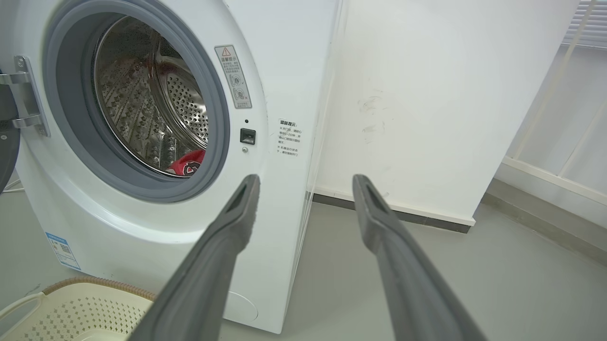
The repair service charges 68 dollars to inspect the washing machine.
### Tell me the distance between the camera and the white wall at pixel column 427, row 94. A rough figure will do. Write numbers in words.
seventy-nine centimetres

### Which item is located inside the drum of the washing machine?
A red item, apparently fabric.

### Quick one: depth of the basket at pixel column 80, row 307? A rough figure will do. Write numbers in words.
forty-six centimetres

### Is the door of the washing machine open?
Yes, it is open.

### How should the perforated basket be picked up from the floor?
Grip it by its rim or handle.

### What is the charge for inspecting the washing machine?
68 dollars.

